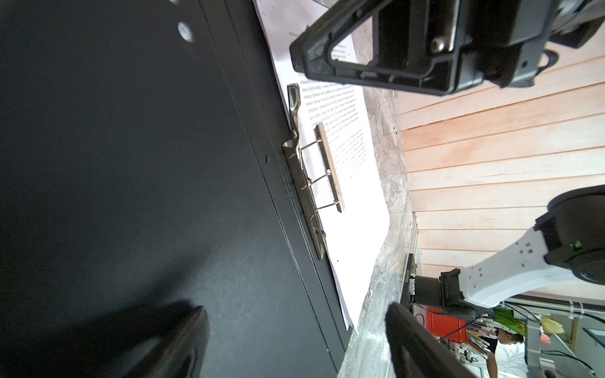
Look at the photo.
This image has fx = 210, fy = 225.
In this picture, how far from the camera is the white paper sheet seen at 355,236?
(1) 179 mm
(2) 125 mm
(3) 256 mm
3
